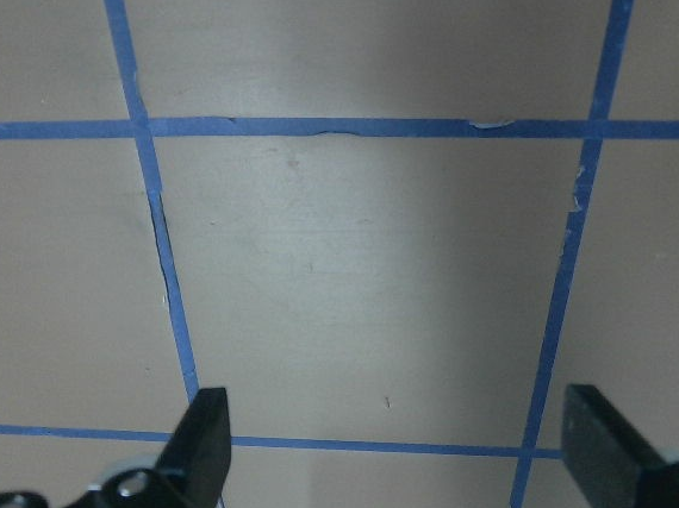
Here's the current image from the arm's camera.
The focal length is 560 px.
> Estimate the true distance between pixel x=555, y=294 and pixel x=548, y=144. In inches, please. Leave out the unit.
3.7
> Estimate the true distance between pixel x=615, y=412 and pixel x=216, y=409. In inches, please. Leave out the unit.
3.6
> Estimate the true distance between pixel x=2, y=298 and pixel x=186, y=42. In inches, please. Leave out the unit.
8.5
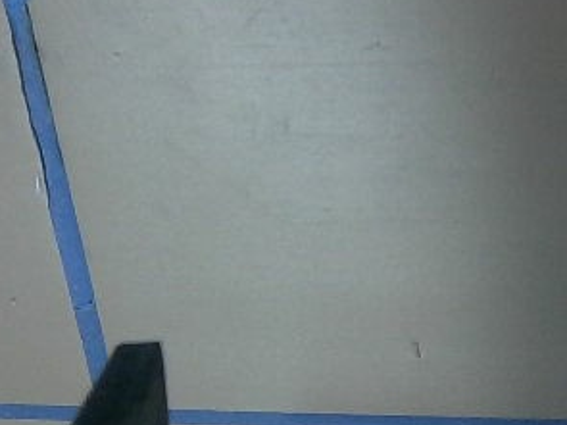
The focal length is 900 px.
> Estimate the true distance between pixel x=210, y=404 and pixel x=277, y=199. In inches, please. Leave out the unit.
4.6
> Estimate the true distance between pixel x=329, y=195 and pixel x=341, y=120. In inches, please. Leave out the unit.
1.3
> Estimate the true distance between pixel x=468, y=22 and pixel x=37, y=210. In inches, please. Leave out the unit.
7.1
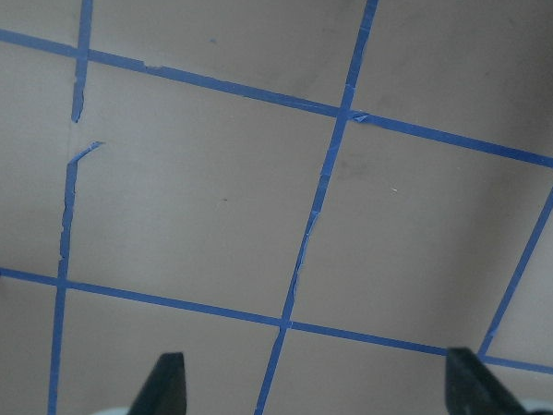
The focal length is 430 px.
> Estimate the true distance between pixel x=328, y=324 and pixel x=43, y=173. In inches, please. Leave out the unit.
13.2
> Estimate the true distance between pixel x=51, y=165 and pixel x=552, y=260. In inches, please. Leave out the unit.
20.9
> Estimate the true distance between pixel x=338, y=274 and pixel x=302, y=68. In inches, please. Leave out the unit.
8.5
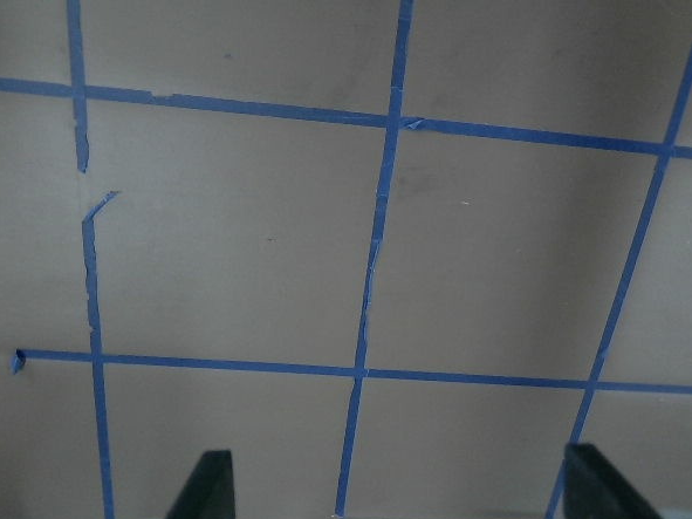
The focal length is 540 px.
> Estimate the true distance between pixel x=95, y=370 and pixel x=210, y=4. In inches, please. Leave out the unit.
13.3
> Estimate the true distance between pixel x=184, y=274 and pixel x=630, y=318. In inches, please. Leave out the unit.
16.5
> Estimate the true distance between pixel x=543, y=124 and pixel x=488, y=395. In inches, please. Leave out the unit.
10.5
